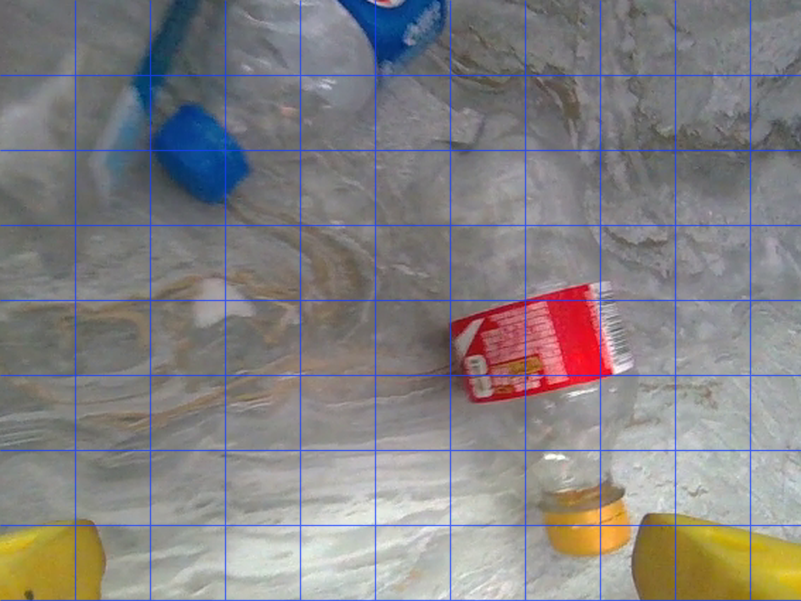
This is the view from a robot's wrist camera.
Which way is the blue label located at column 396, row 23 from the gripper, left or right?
The blue label located at column 396, row 23? right.
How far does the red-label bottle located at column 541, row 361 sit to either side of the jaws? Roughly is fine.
Something like 58 mm right.
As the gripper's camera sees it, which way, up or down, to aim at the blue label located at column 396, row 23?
The gripper should go up.
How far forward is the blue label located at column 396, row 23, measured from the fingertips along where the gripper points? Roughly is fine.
I'd say 146 mm.
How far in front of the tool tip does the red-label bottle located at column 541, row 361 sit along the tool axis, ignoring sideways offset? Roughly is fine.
93 mm more.
